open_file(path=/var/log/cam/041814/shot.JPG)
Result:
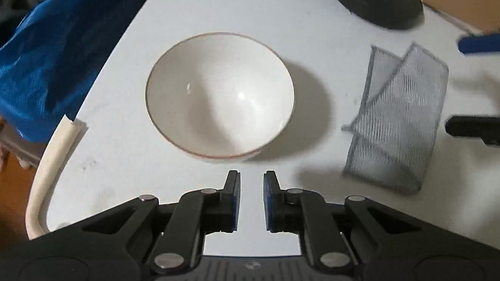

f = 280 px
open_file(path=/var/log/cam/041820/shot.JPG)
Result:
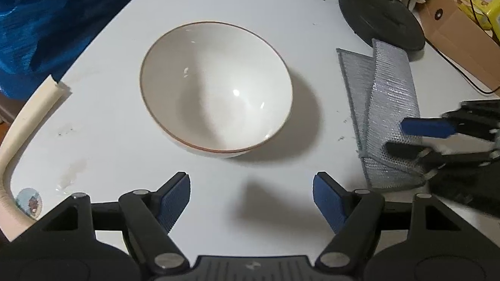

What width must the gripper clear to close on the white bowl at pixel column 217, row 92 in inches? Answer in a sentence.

I'd estimate 4.3 inches.

